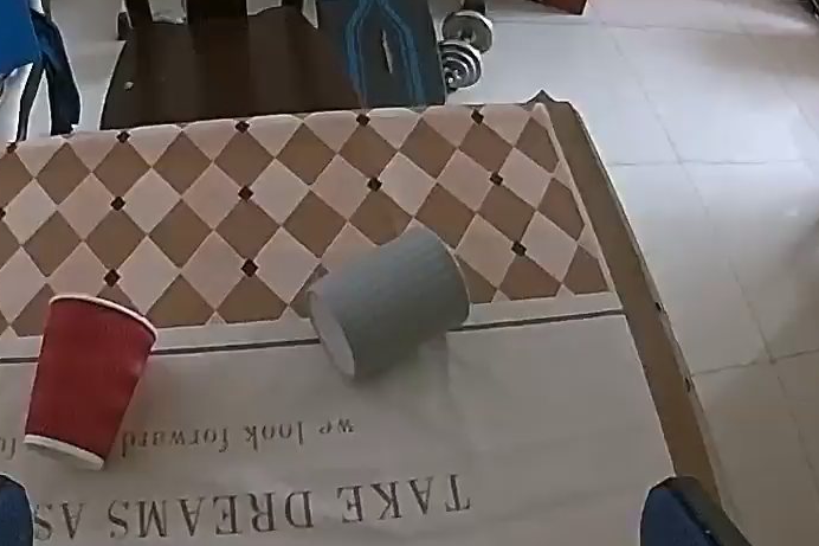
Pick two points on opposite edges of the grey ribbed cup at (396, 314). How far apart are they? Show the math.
Actual span ≈ 7.9 cm
Edge pixels: (362, 257), (416, 347)
Span in pixels = sqrt((416 - 362)^2 + (347 - 257)^2) = 105 px
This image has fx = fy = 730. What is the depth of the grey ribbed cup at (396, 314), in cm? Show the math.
Depth = focal length * actual span / span in pixels = 730 * 7.9 / 105 = 54.9 cm
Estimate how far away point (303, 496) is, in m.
0.52
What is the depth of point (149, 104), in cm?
123.2
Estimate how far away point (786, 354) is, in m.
1.44
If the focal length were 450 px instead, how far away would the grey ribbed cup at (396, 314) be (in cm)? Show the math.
Depth = focal length * actual span / span in pixels = 450 * 7.9 / 105 = 33.9 cm
